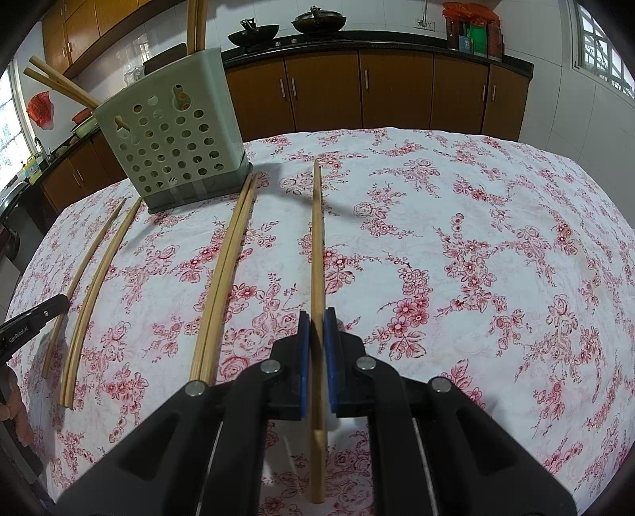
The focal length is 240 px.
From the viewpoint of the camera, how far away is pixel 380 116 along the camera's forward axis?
1170 mm

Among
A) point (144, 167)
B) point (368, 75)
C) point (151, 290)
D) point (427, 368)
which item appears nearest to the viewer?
point (427, 368)

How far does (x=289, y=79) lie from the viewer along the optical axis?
3.326 feet

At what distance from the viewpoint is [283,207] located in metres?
0.203

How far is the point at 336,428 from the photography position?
0.094 m

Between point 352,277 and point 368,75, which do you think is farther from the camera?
point 368,75

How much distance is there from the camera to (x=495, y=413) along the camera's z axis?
0.080m

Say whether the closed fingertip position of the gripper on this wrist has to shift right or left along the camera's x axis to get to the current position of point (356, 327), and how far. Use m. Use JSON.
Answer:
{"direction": "right", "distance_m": 0.021}

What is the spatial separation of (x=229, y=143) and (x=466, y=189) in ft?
0.752

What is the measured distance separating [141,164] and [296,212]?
171mm

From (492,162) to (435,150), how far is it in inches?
3.23

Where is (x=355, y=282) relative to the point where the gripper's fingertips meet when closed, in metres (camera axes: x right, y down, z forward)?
(0.023, -0.022, 0.017)

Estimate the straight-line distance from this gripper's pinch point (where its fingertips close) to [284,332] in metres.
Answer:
0.019

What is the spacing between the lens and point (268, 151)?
28.2cm

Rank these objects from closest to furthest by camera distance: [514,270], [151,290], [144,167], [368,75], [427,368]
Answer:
[427,368]
[514,270]
[151,290]
[144,167]
[368,75]

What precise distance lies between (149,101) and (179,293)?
165 millimetres

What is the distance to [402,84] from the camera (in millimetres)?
1009

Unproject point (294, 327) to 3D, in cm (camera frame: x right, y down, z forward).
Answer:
(-1.2, 3.8, 13.2)

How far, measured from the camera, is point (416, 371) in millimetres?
106

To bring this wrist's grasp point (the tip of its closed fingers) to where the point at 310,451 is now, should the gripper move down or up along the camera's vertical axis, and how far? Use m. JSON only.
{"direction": "down", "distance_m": 0.053}

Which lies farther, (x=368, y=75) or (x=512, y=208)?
(x=368, y=75)

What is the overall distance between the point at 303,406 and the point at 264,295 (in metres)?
0.089

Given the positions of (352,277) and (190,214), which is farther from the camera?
(190,214)

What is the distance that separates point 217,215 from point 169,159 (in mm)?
77

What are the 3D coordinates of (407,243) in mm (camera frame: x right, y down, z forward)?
(65, -11, 163)

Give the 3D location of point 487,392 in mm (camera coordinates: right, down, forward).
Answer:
(89, 70, 89)

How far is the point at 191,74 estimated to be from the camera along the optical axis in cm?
13.0
